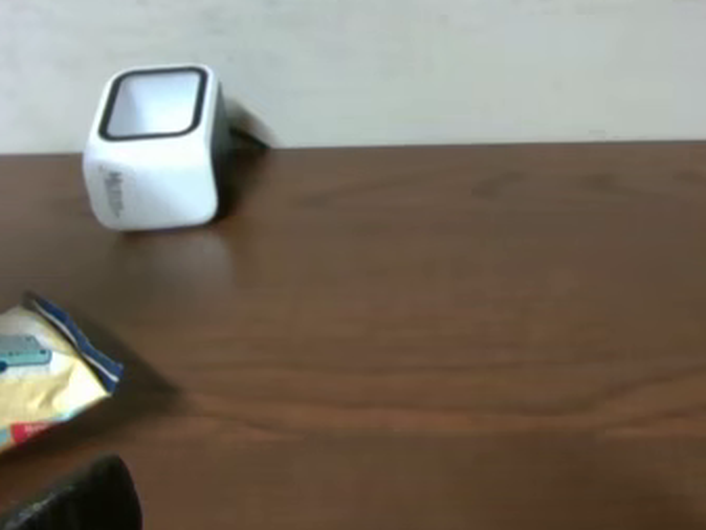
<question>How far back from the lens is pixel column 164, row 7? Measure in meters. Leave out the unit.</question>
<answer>0.588</answer>
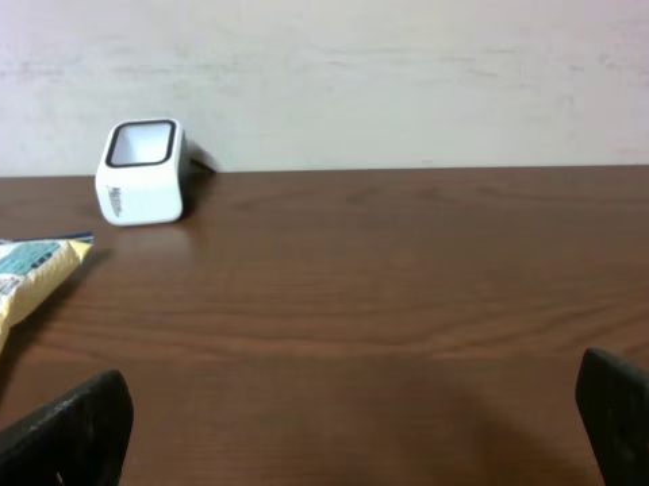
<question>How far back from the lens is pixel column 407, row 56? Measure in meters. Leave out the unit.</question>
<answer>0.533</answer>
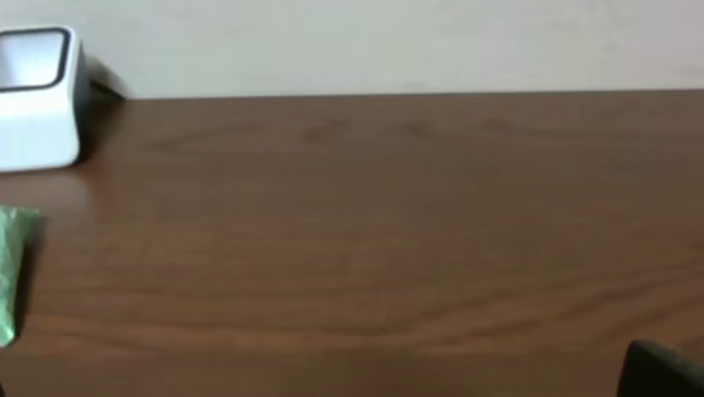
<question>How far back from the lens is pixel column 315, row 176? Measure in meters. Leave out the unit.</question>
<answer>0.473</answer>
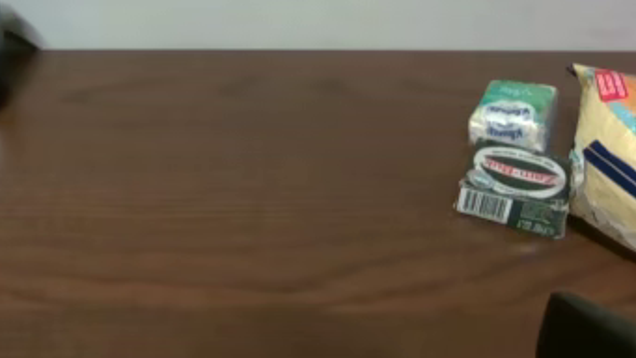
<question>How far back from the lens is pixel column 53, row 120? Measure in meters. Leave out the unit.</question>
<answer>0.461</answer>
